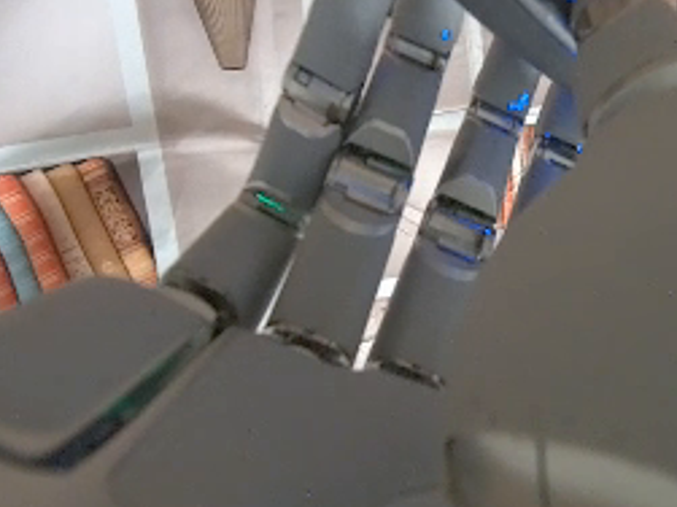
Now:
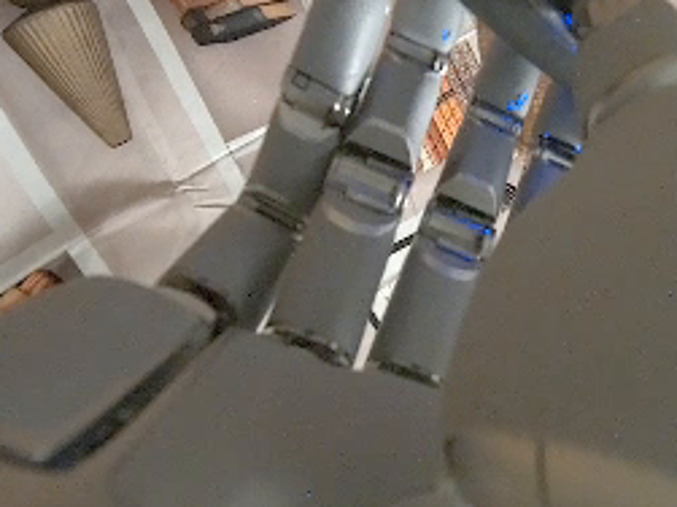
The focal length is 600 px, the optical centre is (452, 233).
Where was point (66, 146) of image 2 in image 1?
[178, 48]
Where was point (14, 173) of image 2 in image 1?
[119, 52]
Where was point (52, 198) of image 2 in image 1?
[145, 93]
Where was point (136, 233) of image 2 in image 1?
[207, 163]
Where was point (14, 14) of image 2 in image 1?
out of view
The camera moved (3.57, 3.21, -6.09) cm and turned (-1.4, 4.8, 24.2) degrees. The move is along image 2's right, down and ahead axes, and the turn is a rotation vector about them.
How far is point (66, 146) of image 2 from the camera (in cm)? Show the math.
Match in image 1: (178, 48)
Lens distortion: small, but non-square pixels can throw off triangulation
Estimated depth ≈ 53.5 cm
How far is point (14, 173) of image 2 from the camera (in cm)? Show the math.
Match in image 1: (119, 52)
Lens distortion: small, but non-square pixels can throw off triangulation
Estimated depth ≈ 51.2 cm
